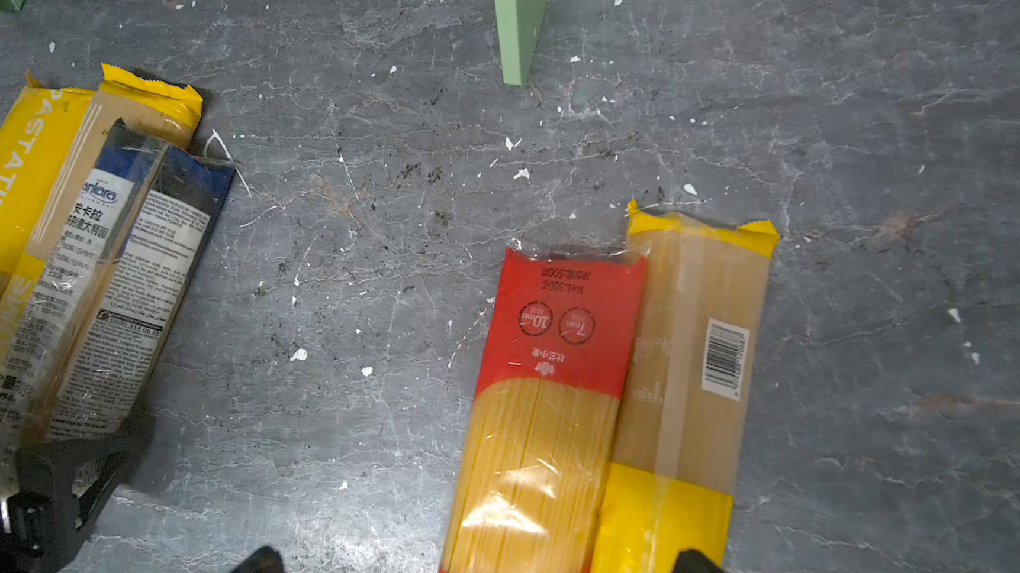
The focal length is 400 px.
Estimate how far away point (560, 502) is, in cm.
21.2
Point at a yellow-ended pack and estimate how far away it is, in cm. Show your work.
Pixel: (668, 499)
Edges: (614, 448), (737, 464)
Size in the image = √((737 - 614)² + (464 - 448)²) = 124 px
Actual size ≈ 6.5 cm
Depth = focal length × actual size / size in the image = 400 × 6.5 / 124 = 21.0 cm
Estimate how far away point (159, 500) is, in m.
0.277
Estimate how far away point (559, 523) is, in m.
0.211
